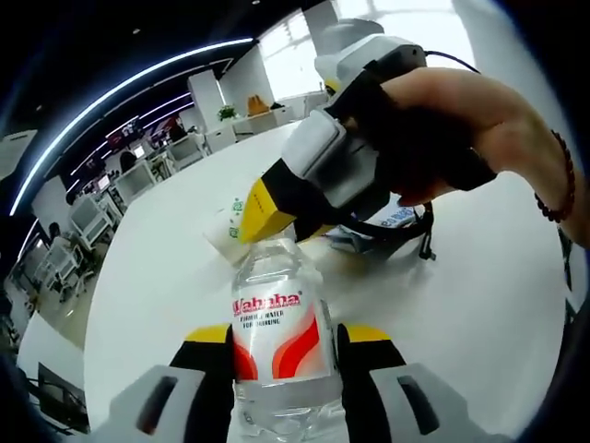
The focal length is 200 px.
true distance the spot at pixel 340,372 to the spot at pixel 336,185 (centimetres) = 9.1
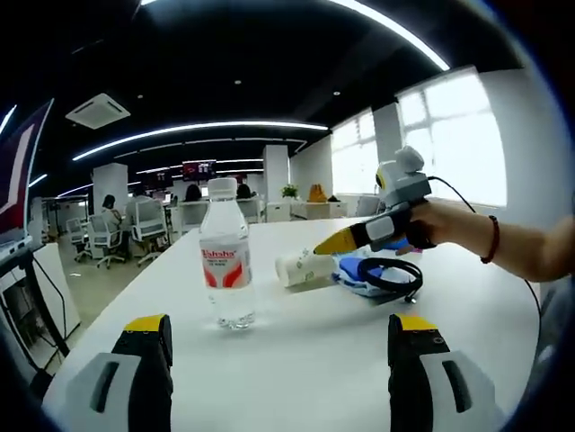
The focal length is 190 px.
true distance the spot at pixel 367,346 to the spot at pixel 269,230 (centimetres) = 72.8
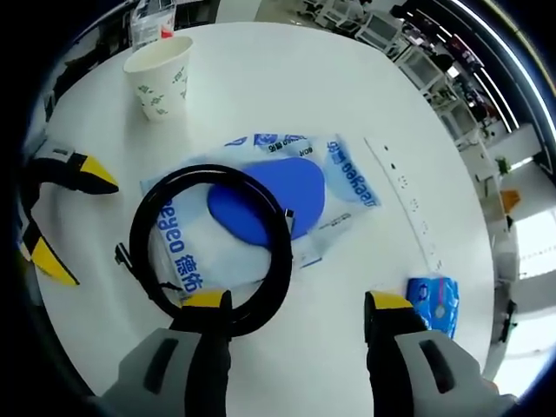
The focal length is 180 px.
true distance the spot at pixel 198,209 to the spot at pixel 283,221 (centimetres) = 7.3
